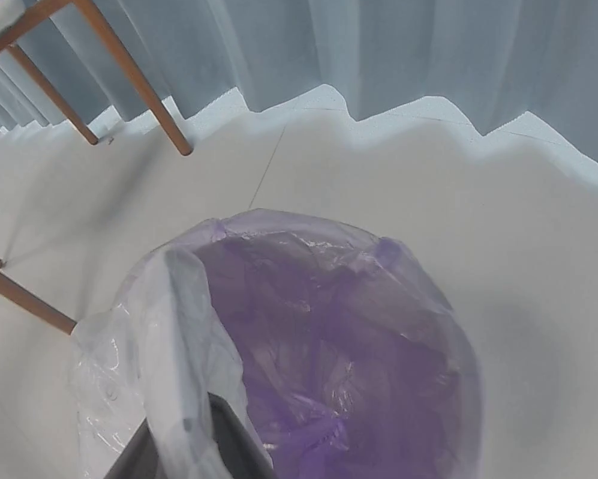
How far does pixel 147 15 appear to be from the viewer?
0.430 m

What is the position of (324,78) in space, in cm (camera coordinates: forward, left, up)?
(56.8, -6.2, 30.0)

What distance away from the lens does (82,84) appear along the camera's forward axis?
0.623 m

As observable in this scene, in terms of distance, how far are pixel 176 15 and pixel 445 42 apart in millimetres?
451

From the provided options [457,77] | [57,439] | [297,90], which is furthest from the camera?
[297,90]

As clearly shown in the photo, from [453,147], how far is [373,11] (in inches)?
10.02

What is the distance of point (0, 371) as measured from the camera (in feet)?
1.241

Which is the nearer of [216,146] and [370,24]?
[370,24]

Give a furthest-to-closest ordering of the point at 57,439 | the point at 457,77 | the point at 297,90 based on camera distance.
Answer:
the point at 297,90, the point at 457,77, the point at 57,439

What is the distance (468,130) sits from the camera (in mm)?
531

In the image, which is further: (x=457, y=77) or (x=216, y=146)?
(x=216, y=146)

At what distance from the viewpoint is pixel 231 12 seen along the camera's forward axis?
408 millimetres

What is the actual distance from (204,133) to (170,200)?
0.594 ft

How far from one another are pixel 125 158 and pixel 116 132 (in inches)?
5.80

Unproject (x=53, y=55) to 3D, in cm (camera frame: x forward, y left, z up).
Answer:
(52.7, 56.1, 47.1)

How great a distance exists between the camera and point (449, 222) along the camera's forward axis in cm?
45.6

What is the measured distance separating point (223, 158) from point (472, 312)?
47.3cm

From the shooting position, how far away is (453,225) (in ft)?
1.486

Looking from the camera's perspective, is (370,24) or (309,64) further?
(309,64)

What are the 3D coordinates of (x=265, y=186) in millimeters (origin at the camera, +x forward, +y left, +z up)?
(520, 54, 88)

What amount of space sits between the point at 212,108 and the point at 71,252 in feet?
1.453

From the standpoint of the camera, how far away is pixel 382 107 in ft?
1.745

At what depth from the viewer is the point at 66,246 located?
50.7cm
